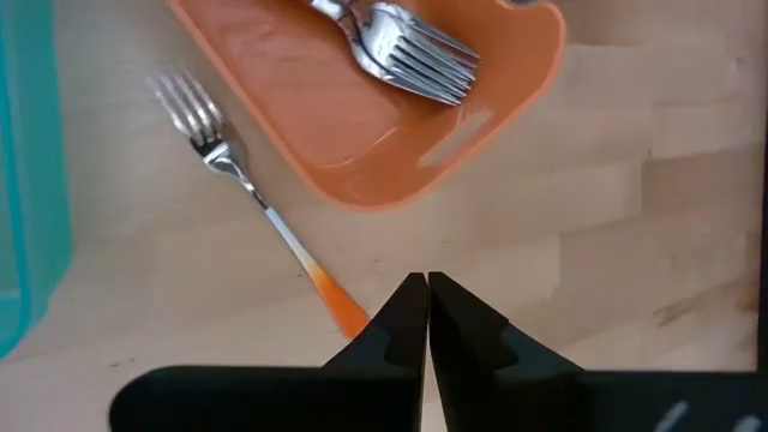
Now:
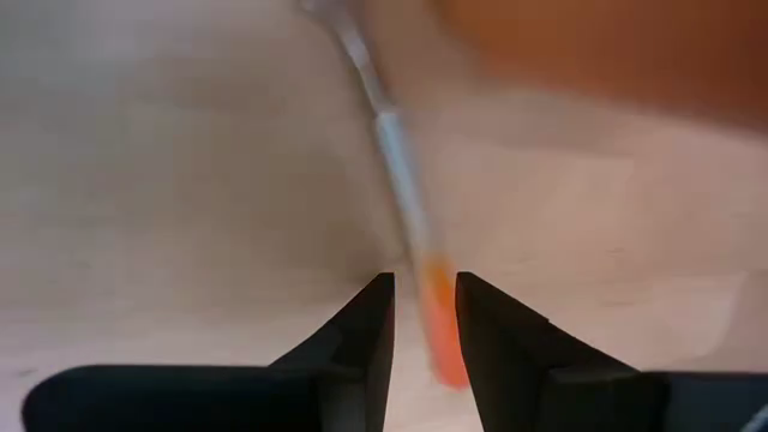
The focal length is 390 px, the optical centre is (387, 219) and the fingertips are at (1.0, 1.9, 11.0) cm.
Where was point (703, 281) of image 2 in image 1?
[522, 250]
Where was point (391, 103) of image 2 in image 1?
[270, 202]
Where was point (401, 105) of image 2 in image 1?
[275, 201]
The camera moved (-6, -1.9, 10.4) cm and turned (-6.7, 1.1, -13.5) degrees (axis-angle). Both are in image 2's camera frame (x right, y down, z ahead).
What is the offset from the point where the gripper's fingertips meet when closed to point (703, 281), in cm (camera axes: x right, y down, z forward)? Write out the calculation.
Same point in image 1: (522, 250)
Lens distortion: small
Corrected for the turn = (522, 250) rotated by (6.7, -1.1, 13.5) degrees = (507, 234)
Disparity in x = 507 - 703 = -196 px
Pixels from centre = 507 - 387 = 120 px
Depth = (focal length · move right - pixels from centre · move ahead) / disparity = (390 · (-6) - 120 · 10.4) / (-196) = (-2340 - 1248) / (-196) = -3588 / (-196) = 18.3 cm
Right of the camera ≈ 15.1 cm
Down from the camera ≈ 2.9 cm
Offset = (right, down, depth) - fingertips = (15.1, 2.9, 18.3) - (1.0, 1.9, 11.0) = (14.1, 1.0, 7.3) cm
If I closed now, would that point be between the fingertips? no
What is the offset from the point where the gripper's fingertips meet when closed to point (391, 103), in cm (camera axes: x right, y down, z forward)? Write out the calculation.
Same point in image 1: (270, 202)
Lens distortion: small
Corrected for the turn = (270, 202) rotated by (6.7, -1.1, 13.5) degrees = (273, 128)
Disparity in x = 273 - 391 = -118 px
Pixels from centre = 273 - 387 = -114 px
Depth = (focal length · move right - pixels from centre · move ahead) / disparity = (390 · (-6) - (-114) · 10.4) / (-118) = (-2340 - (-1185.6)) / (-118) = -1154.4 / (-118) = 9.8 cm
Right of the camera = (x - centre x) · depth / focal length = (391 - 387) · 9.8 / 390 = 0.1 cm
Down from the camera = (y - centre y) · depth / focal length = (103 - 219) · 9.8 / 390 = -2.9 cm
Offset = (right, down, depth) - fingertips = (0.1, -2.9, 9.8) - (1.0, 1.9, 11.0) = (-0.9, -4.8, -1.2) cm
If I closed now, would that point be between the fingertips? no
